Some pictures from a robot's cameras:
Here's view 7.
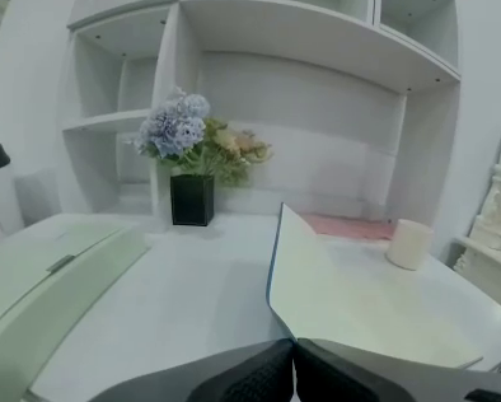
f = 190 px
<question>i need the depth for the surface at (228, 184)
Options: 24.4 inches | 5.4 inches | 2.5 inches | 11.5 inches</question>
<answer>24.4 inches</answer>
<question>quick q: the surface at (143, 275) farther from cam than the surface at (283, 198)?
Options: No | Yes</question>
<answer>No</answer>
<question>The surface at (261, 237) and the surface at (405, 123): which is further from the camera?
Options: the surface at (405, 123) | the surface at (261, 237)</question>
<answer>the surface at (405, 123)</answer>
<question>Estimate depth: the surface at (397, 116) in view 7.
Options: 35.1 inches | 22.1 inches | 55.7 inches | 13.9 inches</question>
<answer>22.1 inches</answer>
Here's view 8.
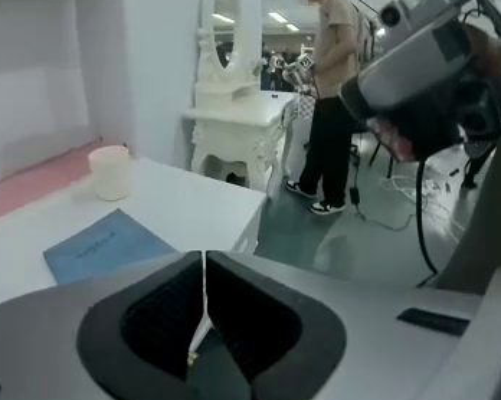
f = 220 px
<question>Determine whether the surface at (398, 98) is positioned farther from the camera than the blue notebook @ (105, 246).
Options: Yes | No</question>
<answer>No</answer>
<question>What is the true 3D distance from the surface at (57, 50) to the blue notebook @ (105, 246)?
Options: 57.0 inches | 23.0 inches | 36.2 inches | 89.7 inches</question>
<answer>23.0 inches</answer>
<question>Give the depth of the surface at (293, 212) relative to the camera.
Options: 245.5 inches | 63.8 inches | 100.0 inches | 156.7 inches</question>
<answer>63.8 inches</answer>
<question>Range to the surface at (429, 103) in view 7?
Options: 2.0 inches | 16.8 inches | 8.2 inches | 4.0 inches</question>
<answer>16.8 inches</answer>
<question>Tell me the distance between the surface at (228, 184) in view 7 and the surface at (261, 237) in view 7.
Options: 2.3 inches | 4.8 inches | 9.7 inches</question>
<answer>9.7 inches</answer>
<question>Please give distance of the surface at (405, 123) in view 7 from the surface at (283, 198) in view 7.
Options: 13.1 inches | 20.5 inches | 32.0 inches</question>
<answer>20.5 inches</answer>
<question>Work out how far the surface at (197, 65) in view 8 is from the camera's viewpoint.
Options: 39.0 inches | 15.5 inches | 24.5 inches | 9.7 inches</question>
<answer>39.0 inches</answer>
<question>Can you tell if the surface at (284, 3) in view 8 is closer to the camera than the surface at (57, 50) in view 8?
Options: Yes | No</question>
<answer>No</answer>
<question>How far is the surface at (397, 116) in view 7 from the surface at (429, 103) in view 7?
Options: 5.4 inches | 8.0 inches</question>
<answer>5.4 inches</answer>
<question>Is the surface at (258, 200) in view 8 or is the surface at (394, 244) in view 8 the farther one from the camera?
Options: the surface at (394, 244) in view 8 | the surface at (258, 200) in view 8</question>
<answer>the surface at (394, 244) in view 8</answer>
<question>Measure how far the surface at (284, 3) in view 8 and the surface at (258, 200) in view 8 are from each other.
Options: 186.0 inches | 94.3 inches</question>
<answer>186.0 inches</answer>
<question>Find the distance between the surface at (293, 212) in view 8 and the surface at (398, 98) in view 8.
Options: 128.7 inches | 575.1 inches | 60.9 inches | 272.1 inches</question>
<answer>60.9 inches</answer>
